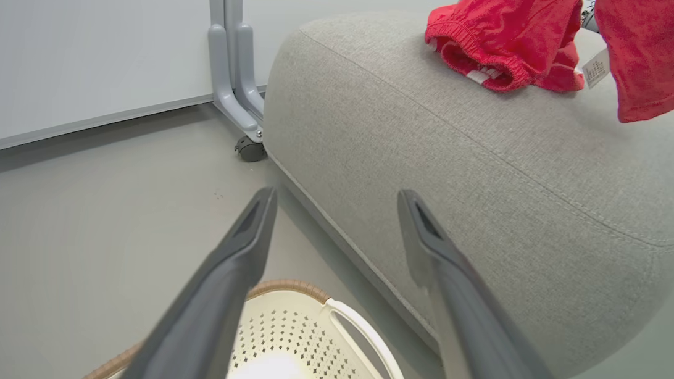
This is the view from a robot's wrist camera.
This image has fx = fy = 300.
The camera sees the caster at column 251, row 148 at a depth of 67.1cm.
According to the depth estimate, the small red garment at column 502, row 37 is 30.0cm from the camera.
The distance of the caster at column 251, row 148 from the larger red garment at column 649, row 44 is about 62.5cm.
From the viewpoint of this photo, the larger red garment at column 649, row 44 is 23.6cm away.
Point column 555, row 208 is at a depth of 25.1cm.
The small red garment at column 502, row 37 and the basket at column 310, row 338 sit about 40.1cm from each other.
